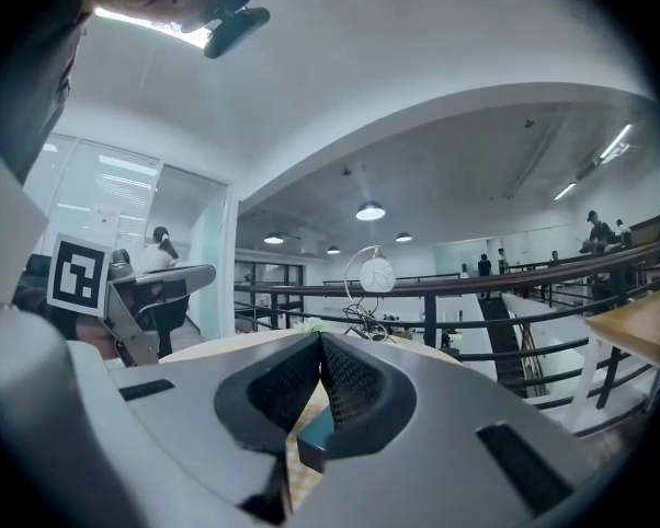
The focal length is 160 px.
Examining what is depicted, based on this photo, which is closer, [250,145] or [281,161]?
[281,161]

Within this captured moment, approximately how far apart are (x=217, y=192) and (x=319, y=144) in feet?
5.478

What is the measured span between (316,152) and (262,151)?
1219mm

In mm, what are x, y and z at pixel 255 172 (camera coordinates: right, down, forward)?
(-1017, -1264, 1973)

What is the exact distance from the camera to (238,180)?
2.016 meters

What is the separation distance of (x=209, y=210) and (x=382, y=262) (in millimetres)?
2703

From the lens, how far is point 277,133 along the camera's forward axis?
5.752 feet

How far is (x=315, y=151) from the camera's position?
1.311m

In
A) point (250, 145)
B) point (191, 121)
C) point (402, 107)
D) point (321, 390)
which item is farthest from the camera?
point (250, 145)

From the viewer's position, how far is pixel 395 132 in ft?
3.502

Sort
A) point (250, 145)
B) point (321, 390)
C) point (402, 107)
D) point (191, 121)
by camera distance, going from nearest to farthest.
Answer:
point (321, 390) < point (402, 107) < point (191, 121) < point (250, 145)

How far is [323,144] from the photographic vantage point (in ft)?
4.126

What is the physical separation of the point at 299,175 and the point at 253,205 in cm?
97.4

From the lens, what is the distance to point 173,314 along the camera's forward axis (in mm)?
160

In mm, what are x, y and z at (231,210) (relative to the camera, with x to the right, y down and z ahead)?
(-1317, -707, 1950)

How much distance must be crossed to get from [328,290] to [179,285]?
1.068 metres

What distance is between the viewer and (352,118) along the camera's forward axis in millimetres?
1107

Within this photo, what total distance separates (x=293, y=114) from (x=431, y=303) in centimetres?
248.6

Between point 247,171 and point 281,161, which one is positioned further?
point 247,171

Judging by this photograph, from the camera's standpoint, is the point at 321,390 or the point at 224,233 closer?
the point at 321,390

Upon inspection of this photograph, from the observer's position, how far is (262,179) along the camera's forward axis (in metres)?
1.809

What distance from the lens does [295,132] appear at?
59.96 inches

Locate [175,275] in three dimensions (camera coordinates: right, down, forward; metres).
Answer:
(-0.170, 0.015, 0.142)
